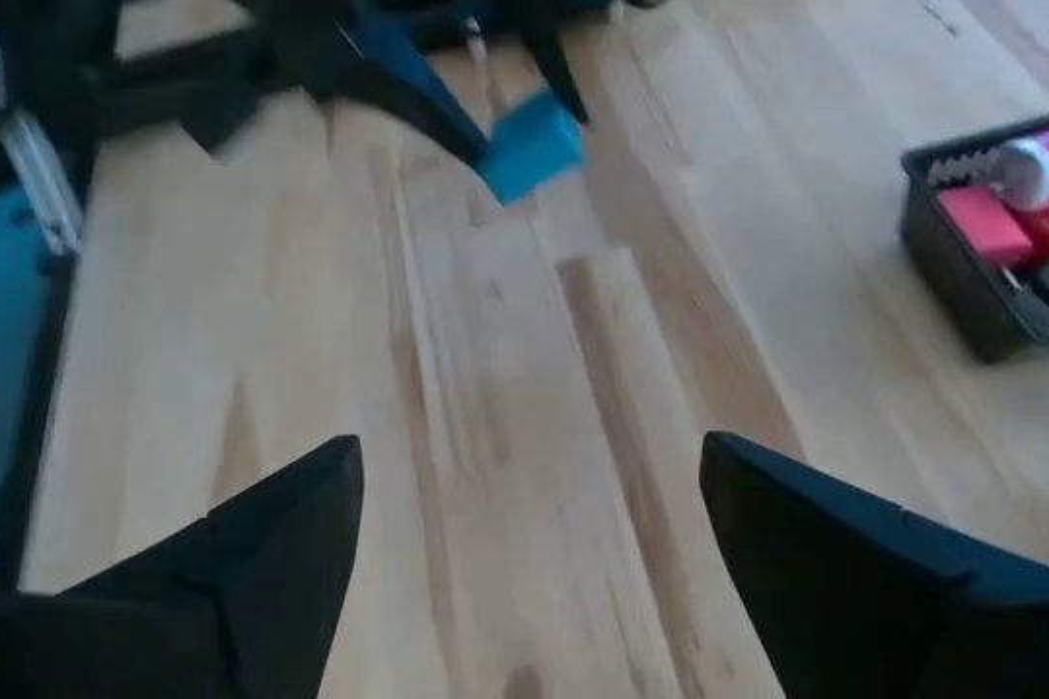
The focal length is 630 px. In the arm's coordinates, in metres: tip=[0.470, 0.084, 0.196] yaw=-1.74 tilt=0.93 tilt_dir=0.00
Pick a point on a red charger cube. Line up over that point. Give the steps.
Red charger cube: at (993, 232)
Going straight down, the gripper lands at: (608, 628)
Error right in the image ≈ 0.198 m
Error up in the image ≈ 0.165 m
Image right, in the arm's axes = (cos(yaw), sin(yaw)) = (cos(-1.74), sin(-1.74)) = (-0.168, -0.986)
Image up, in the arm's axes = (-sin(yaw), cos(yaw)) = (0.986, -0.168)
Move = error right × image right + error up × image up = 0.198 × (-0.168, -0.986) + 0.165 × (0.986, -0.168) = (0.129, -0.223) m
Target = tip + move = (0.470, 0.084) + (0.129, -0.223) = (0.599, -0.139) m
Distance to move = √(0.129² + (-0.223)²) = 0.258 m
Lined up before moving (within 0.02 m)? 0.258 ≥ 0.02, so no
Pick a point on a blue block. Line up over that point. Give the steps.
Blue block: at (536, 141)
Going straight down, the gripper lands at: (608, 628)
Error right in the image ≈ -0.004 m
Error up in the image ≈ 0.135 m
Image right, in the arm's axes = (cos(yaw), sin(yaw)) = (cos(-1.74), sin(-1.74)) = (-0.168, -0.986)
Image up, in the arm's axes = (-sin(yaw), cos(yaw)) = (0.986, -0.168)
Move = error right × image right + error up × image up = -0.004 × (-0.168, -0.986) + 0.135 × (0.986, -0.168) = (0.134, -0.019) m
Target = tip + move = (0.470, 0.084) + (0.134, -0.019) = (0.604, 0.065) m
Distance to move = √(0.134² + (-0.019)²) = 0.135 m
Lined up before moving (within 0.02 m)? 0.135 ≥ 0.02, so no
